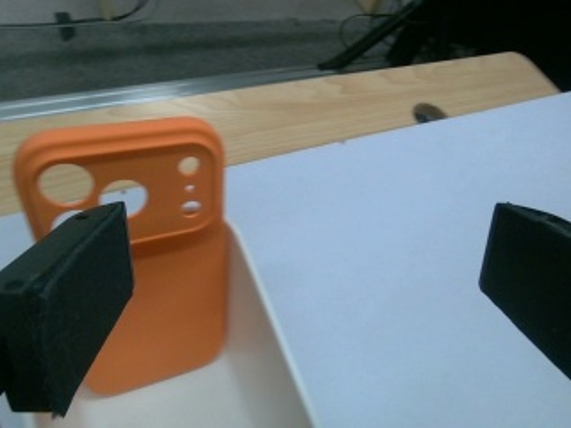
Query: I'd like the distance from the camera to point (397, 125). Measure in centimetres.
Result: The camera is 43.6 centimetres from point (397, 125).
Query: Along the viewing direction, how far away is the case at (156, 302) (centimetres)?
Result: Depth: 18.3 centimetres.
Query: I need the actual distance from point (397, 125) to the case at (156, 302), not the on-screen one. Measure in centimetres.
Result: Approximately 34.4 centimetres.
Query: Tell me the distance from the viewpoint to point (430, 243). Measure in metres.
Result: Point (430, 243) sits about 0.337 metres away.
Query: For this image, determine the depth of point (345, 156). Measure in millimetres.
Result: The camera is 361 millimetres from point (345, 156).
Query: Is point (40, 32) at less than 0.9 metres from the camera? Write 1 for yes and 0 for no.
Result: 0
